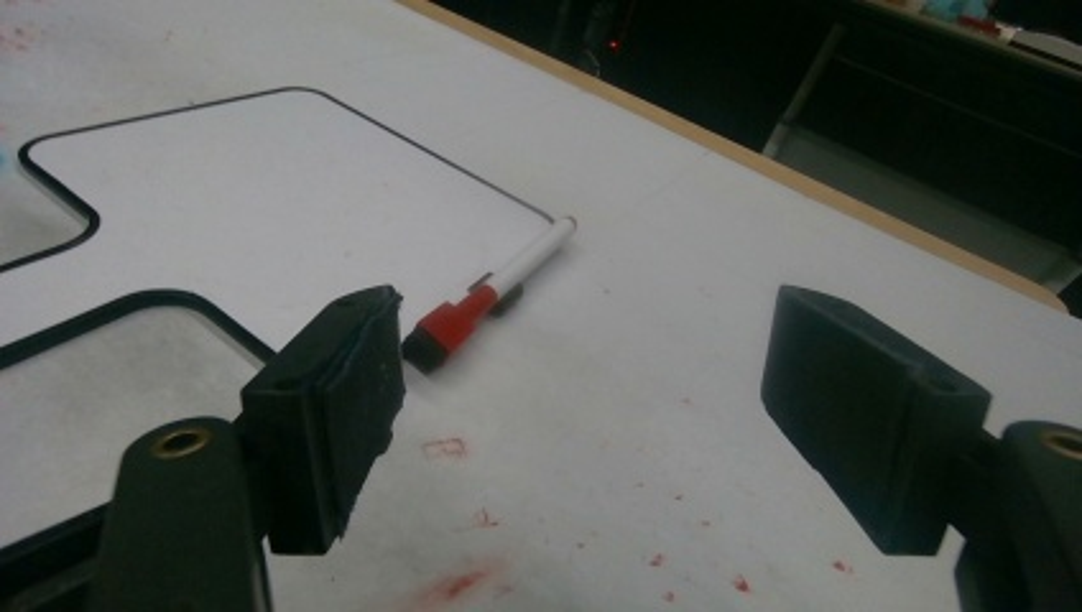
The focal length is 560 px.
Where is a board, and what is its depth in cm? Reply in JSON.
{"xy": [256, 179], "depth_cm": 26.5}
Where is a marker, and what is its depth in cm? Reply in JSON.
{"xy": [493, 297], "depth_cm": 23.3}
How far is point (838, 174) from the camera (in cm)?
152.7
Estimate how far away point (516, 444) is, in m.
0.190
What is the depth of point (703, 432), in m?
0.213
